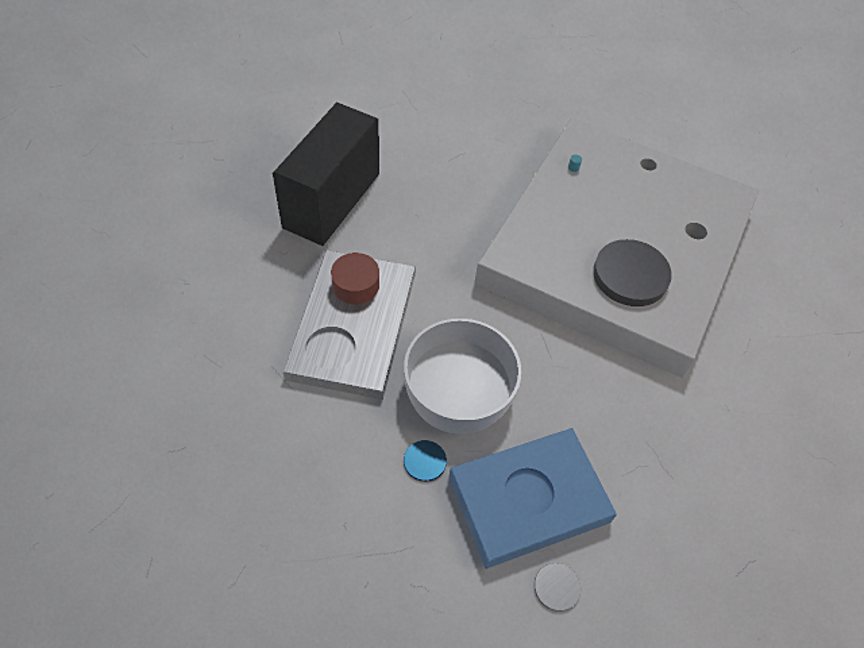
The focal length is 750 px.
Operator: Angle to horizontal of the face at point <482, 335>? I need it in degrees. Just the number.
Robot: 85
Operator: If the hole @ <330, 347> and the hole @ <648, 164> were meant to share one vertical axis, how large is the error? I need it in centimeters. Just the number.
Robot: 23.4
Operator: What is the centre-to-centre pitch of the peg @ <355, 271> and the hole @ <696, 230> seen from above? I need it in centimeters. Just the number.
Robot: 20.4
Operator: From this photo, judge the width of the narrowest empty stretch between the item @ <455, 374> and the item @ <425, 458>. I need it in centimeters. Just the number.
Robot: 0.7
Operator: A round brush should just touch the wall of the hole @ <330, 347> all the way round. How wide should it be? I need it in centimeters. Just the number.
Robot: 2.7
